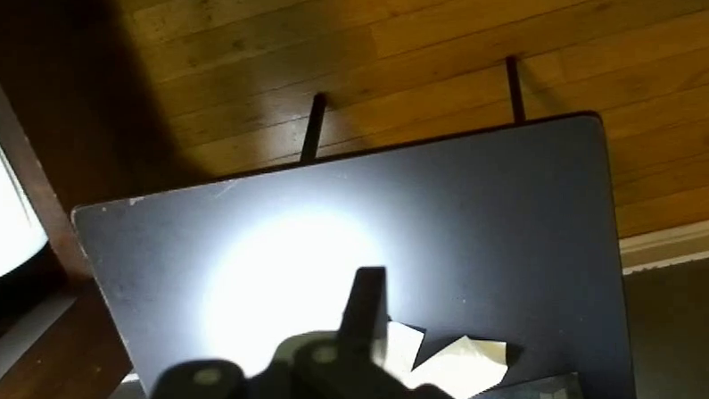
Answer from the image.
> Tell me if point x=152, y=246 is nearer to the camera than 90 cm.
yes
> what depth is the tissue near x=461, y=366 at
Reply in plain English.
From the viewpoint of this photo, the tissue near x=461, y=366 is 59.2 cm away.
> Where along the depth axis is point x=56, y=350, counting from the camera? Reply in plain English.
The z-distance from the camera to point x=56, y=350 is 76.9 cm.
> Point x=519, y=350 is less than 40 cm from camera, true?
no
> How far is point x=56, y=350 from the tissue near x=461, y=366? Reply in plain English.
The distance of point x=56, y=350 from the tissue near x=461, y=366 is about 46.2 cm.
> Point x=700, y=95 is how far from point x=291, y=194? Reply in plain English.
The actual distance between point x=291, y=194 and point x=700, y=95 is close to 87.9 cm.
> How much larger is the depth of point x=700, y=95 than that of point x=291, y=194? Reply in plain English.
The range offset of point x=700, y=95 beyond point x=291, y=194 is 53.6 cm.
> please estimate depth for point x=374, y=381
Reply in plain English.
The estimated depth of point x=374, y=381 from the camera is 10.6 cm.
